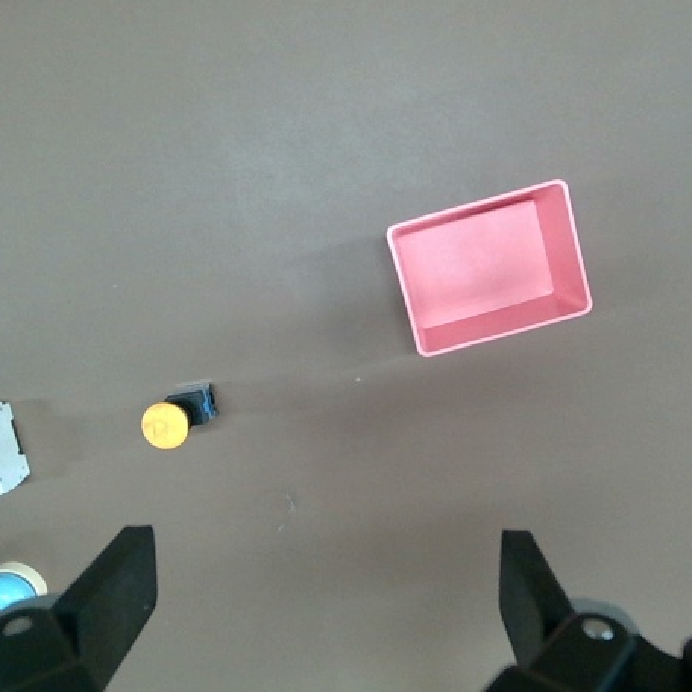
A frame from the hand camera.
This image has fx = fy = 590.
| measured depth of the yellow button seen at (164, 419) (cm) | 47.0 |
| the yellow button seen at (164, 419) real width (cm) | 3.9 |
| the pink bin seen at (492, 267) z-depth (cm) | 53.1 |
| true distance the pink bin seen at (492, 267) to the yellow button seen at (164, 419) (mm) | 309 |
